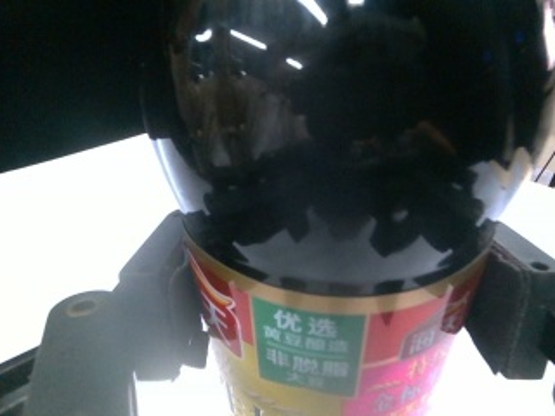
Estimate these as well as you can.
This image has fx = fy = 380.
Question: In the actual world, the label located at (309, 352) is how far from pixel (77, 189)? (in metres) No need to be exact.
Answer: Roughly 0.35 metres

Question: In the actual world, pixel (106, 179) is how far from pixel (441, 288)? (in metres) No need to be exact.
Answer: Roughly 0.36 metres

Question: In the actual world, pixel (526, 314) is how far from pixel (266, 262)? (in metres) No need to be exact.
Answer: Roughly 0.05 metres

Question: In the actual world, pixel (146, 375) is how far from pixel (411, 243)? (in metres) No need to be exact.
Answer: Roughly 0.06 metres

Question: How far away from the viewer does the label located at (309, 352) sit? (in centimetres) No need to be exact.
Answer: Roughly 7 centimetres

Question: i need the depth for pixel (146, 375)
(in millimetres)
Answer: Roughly 79 millimetres

